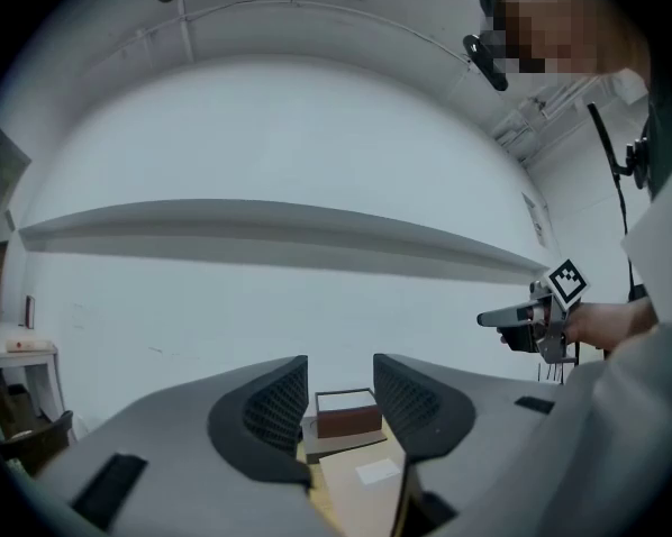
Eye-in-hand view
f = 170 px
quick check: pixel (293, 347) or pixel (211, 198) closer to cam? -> pixel (211, 198)
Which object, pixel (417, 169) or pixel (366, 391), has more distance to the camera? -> pixel (417, 169)
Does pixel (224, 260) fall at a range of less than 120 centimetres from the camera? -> yes
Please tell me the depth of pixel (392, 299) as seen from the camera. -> 66.9 centimetres
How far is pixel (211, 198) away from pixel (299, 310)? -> 46.0 centimetres
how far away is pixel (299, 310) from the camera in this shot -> 57.7 centimetres
